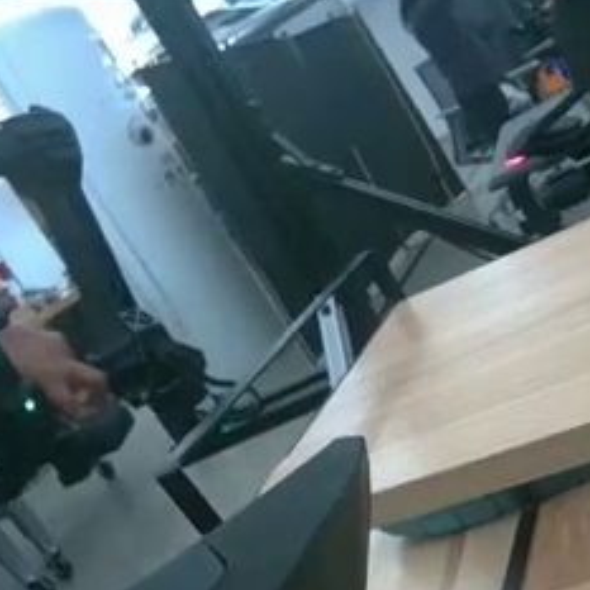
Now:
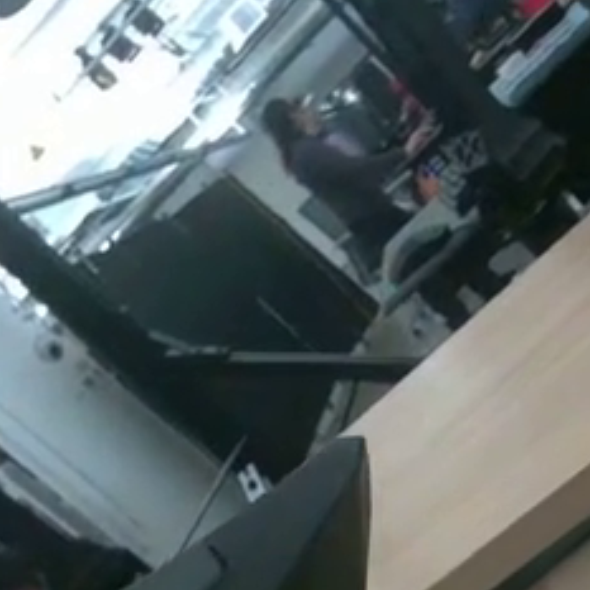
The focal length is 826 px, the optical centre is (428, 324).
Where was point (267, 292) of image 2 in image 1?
[360, 142]
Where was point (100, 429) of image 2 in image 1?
[167, 224]
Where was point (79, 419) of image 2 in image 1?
[151, 209]
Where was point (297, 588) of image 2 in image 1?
on the gripper
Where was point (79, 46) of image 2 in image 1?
out of view
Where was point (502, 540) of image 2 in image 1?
out of view
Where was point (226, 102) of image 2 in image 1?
out of view
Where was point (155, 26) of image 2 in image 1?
out of view
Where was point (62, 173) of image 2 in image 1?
out of view
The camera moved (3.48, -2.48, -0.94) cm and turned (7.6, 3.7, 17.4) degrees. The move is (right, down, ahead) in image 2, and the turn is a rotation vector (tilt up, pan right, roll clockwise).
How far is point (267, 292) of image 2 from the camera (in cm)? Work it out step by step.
Match in image 1: (360, 142)
Lens distortion: small
Corrected for the turn = (360, 142) rotated by (-7.6, -3.7, -17.4) degrees = (274, 288)
Disparity in x = 274 - 267 = 7 px, too small to triangulate
Depth by eye ≈ 421.8 cm
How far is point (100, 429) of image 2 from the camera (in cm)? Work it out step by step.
Match in image 1: (167, 224)
Lens distortion: small
Corrected for the turn = (167, 224) rotated by (-7.6, -3.7, -17.4) degrees = (106, 424)
Disparity in x = 106 - 100 = 6 px, too small to triangulate
Depth by eye ≈ 347.9 cm
